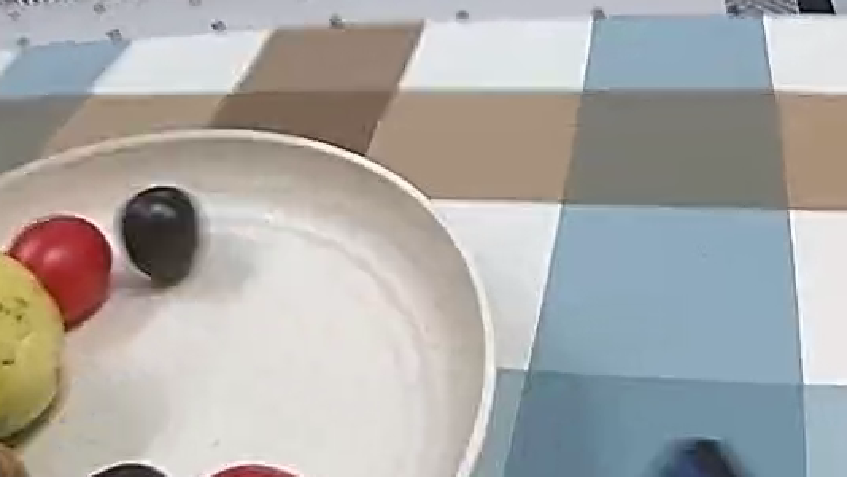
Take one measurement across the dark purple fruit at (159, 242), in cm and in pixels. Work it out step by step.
Real size ≈ 2.6 cm
Opposite edges: (159, 186), (159, 283)
Apparent size = 283 - 186 = 97 px
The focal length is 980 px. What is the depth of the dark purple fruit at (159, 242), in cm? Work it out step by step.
Depth = focal length * real size / apparent size = 980 * 2.6 / 97 = 26.3 cm
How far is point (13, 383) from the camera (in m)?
0.21
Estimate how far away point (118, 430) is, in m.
0.23
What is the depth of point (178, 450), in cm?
21.9
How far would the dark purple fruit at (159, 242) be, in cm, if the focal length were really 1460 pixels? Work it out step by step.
Depth = focal length * real size / apparent size = 1460 * 2.6 / 97 = 39.1 cm
